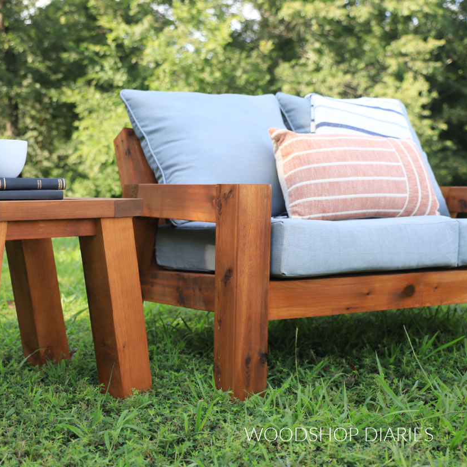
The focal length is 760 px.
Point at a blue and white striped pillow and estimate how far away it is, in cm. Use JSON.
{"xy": [360, 117], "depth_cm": 231.3}
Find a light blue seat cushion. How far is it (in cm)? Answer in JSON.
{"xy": [325, 245], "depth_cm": 172.4}
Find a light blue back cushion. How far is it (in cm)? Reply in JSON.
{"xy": [303, 124], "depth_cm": 235.9}
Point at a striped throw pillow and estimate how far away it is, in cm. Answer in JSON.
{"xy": [351, 177], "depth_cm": 196.6}
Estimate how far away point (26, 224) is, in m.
1.564
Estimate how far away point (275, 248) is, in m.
1.703
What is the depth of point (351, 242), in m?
1.758
